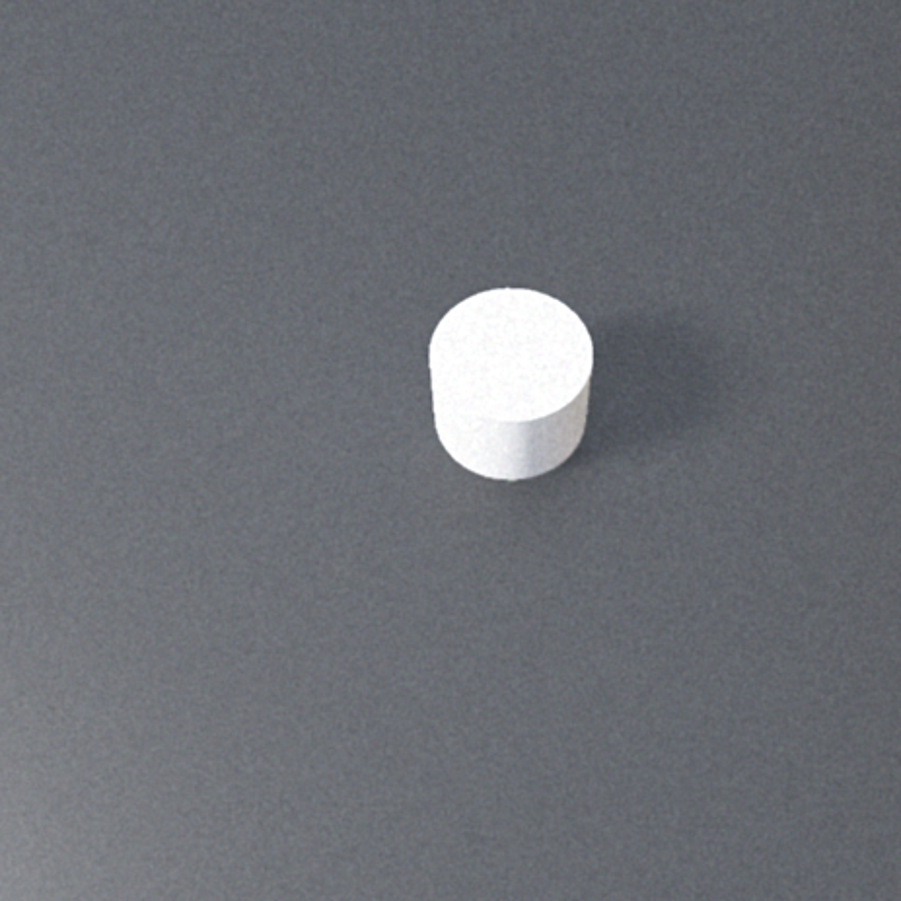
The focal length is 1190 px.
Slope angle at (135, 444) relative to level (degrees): 0°
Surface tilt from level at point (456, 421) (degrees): 90°
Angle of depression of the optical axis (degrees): 59°
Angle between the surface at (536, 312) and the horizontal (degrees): 0°
